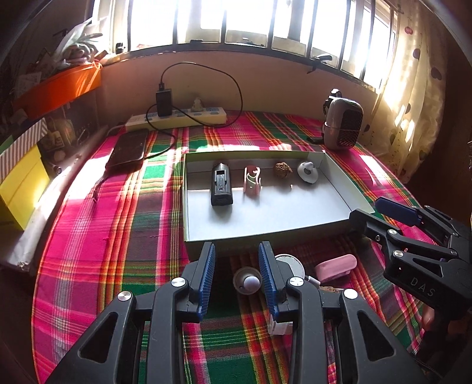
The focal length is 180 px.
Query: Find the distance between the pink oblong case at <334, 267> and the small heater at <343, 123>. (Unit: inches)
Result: 13.3in.
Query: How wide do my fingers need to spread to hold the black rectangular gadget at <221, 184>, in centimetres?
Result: 2.5cm.
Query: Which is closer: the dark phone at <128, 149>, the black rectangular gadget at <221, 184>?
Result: The black rectangular gadget.
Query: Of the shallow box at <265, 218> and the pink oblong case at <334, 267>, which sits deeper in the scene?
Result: The shallow box.
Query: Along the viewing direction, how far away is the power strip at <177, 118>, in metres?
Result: 0.390m.
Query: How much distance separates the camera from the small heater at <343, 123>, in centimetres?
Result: 33.7cm.
